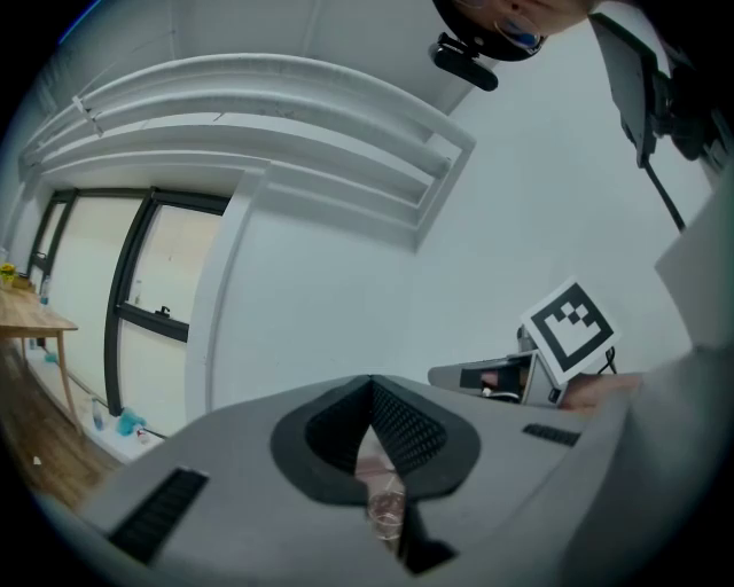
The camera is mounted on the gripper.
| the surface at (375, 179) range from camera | 1002 mm |
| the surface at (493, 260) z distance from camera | 517 mm |
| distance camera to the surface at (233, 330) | 613 mm |
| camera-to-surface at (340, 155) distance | 843 mm |
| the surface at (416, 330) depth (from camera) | 856 mm |
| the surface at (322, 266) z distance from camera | 800 mm |
